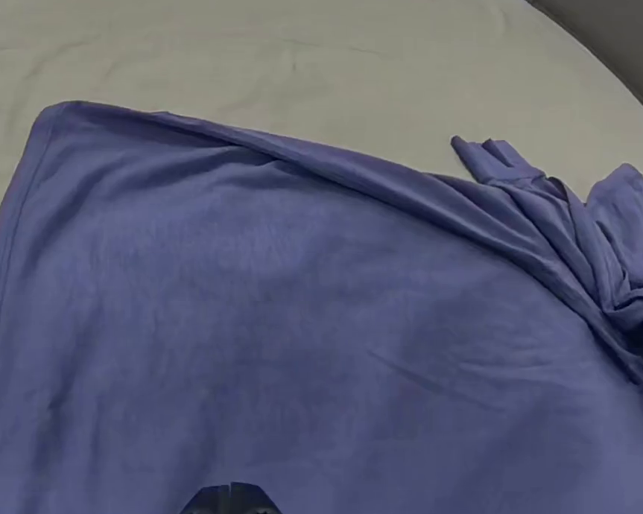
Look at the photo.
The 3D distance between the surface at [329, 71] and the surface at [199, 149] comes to 188 mm.
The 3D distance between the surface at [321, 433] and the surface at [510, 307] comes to 155 mm.
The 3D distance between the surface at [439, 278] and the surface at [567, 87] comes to 594 mm.
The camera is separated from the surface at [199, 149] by 271 mm.
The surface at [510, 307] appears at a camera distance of 264 mm.
